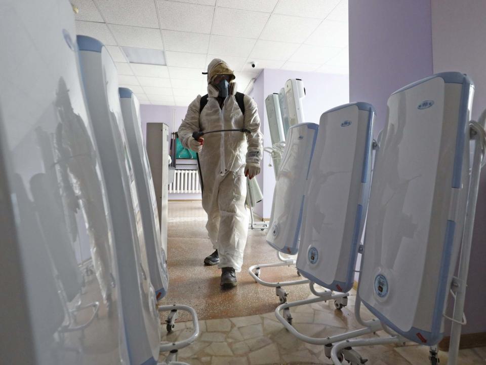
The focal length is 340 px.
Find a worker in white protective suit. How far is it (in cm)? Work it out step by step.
Location: (225, 163)
Opposite edges: (220, 60), (229, 287)
Apparent size = √((229 - 220)² + (287 - 60)²) = 227 px
Real size ≈ 178.0 cm
Distance from the camera = focal length × real size / apparent size = 340 × 178.0 / 227 = 266.6 cm
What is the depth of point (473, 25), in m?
1.626
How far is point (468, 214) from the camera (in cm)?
128.6
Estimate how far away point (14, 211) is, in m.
0.640
